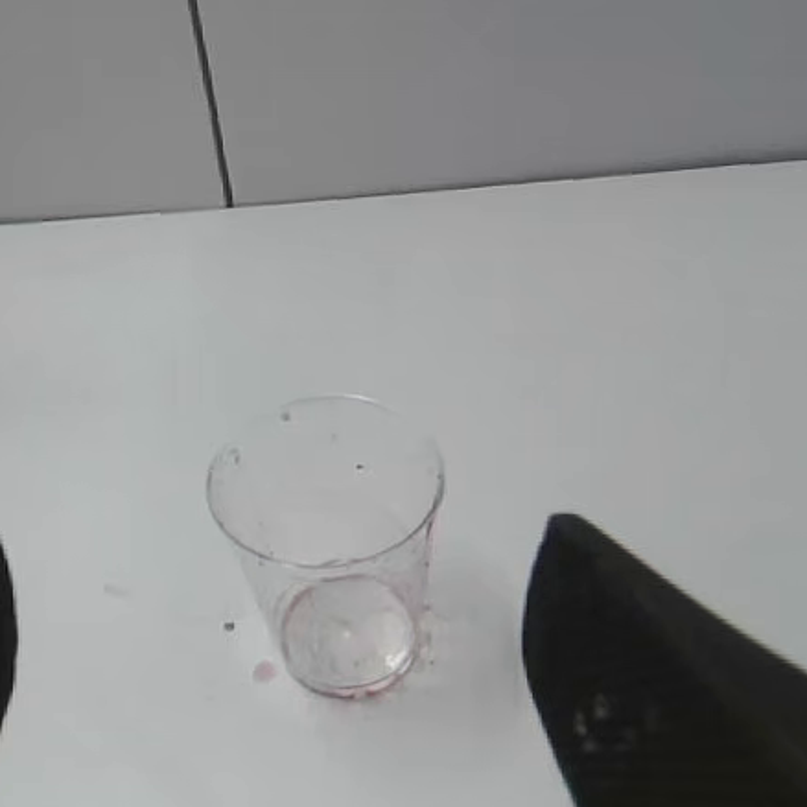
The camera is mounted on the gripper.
Input: how far left or right do the fingers have to go to be in line with the cup
No need to be exact.
Output: Right by 25 millimeters.
Input: Tell me the distance from the viewpoint to the cup. No need to be exact.
Output: ~362 millimeters.
